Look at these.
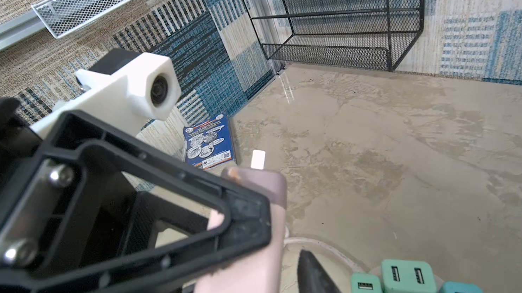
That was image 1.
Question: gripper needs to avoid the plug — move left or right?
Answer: left

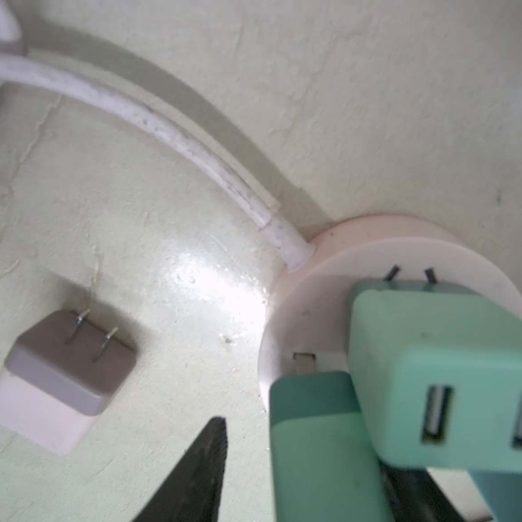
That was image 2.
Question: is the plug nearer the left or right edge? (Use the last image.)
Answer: right

